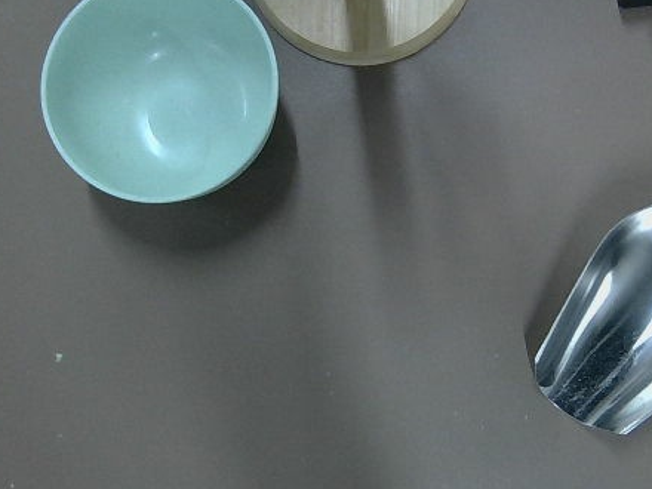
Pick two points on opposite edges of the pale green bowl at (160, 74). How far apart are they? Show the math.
True size ≈ 13.3 cm
Opposite edges: (42, 87), (277, 87)
Size in the image = 277 - 42 = 235 px
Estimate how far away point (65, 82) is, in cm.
39.7
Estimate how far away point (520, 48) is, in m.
0.44
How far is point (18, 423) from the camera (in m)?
0.43
